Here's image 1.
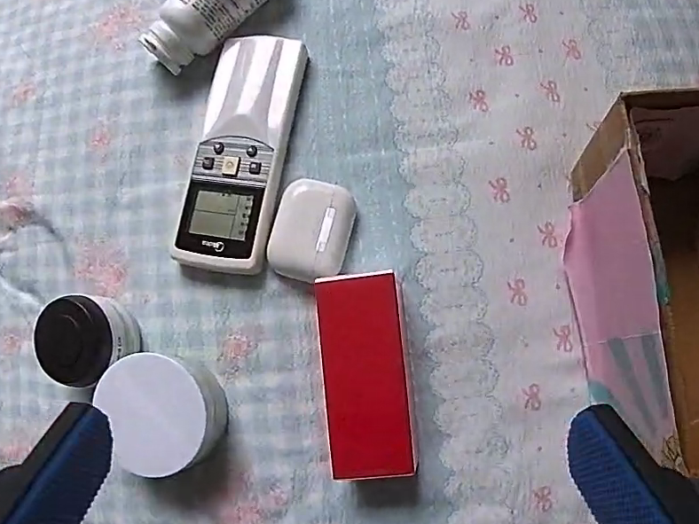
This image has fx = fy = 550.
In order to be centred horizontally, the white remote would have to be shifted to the right.
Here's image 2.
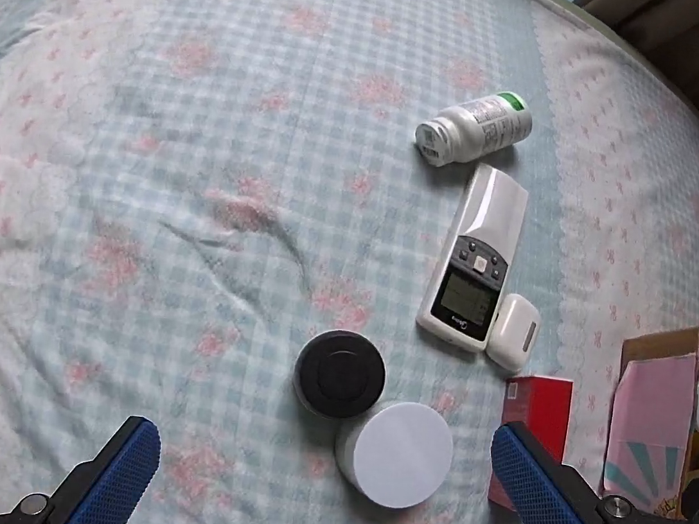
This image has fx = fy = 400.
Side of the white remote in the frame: right.
